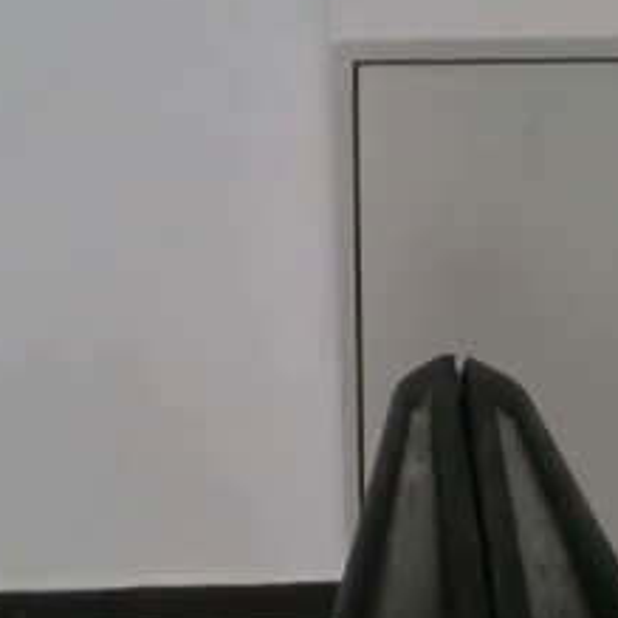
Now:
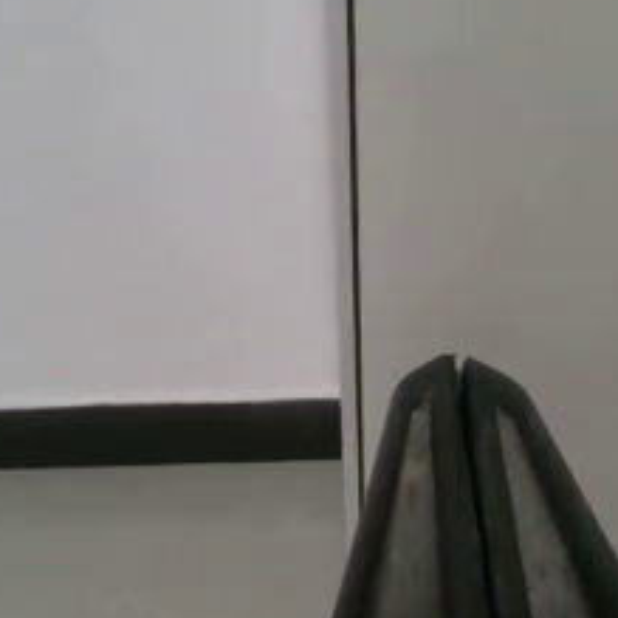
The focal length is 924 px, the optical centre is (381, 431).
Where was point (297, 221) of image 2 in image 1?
[314, 458]
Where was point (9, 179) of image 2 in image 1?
[80, 431]
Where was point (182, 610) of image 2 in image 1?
out of view
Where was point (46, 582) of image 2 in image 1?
out of view
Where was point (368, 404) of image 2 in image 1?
out of view
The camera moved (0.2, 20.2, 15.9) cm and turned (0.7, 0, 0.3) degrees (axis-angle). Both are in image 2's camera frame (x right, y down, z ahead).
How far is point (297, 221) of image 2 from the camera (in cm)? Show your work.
In image 1: (314, 458)
Lens distortion: small
Corrected for the turn = (314, 458) rotated by (-0.7, 0, -0.3) degrees = (314, 470)
Shift in y = 470 - 221 = 249 px
Pixels from centre = 470 - 431 = 39 px
Depth = (focal length × move down - pixels from centre × move ahead) / shift = (924 × 20.2 - 39 × 15.9) / 249 = (18664.8 - 620.1) / 249 = 18044.7 / 249 = 72.5 cm
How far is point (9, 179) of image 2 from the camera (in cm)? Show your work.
In image 1: (80, 431)
Lens distortion: small
Corrected for the turn = (80, 431) rotated by (-0.7, 0, -0.3) degrees = (80, 444)
Shift in y = 444 - 179 = 265 px
Pixels from centre = 444 - 431 = 13 px
Depth = (focal length × move down - pixels from centre × move ahead) / shift = (924 × 20.2 - 13 × 15.9) / 265 = (18664.8 - 206.7) / 265 = 18458.1 / 265 = 69.7 cm
